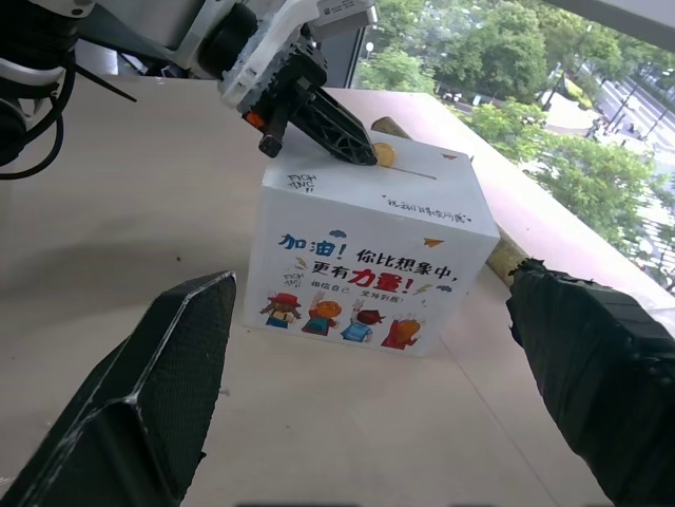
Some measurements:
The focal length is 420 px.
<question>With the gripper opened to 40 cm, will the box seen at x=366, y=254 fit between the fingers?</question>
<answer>Yes.</answer>
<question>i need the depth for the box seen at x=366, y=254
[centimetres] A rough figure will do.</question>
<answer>31</answer>
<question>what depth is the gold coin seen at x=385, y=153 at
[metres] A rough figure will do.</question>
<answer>0.34</answer>
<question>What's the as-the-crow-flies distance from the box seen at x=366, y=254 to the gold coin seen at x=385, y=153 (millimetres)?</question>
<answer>86</answer>
